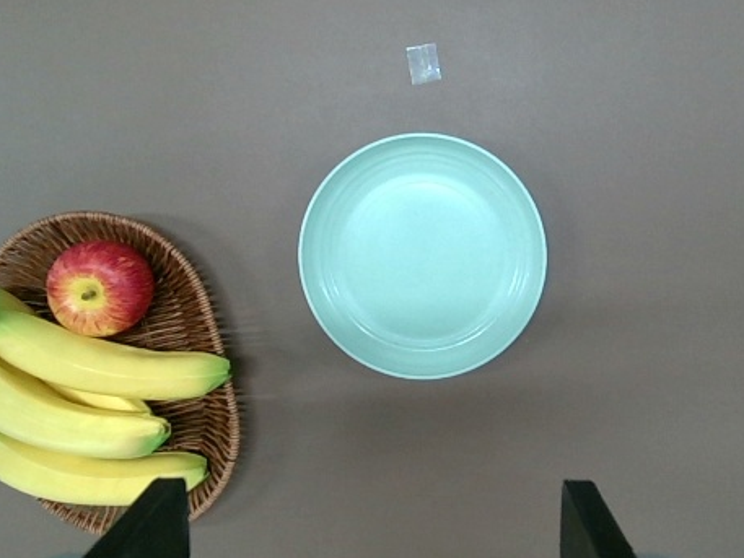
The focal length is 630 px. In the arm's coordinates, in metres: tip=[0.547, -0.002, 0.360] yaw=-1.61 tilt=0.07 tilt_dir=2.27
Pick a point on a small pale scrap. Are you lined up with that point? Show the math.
Small pale scrap: pixel (424, 69)
Going straight down, the gripper lands at: (427, 270)
Offset right in the picture ≈ 0.000 m
Offset up in the picture ≈ 0.162 m
Picture right, in the arm's axes = (cos(yaw), sin(yaw)) = (cos(-1.61), sin(-1.61)) = (-0.039, -0.999)
Picture up, in the arm's axes = (-sin(yaw), cos(yaw)) = (0.999, -0.039)
Move = offset right × picture right + offset up × picture up = 0.000 × (-0.039, -0.999) + 0.162 × (0.999, -0.039) = (0.162, -0.006) m
Target = tip + move = (0.547, -0.002) + (0.162, -0.006) = (0.709, -0.008) m
Distance to move = √(0.162² + (-0.006)²) = 0.162 m
Lined up (within 0.02 m)? 0.162 ≥ 0.02, so no
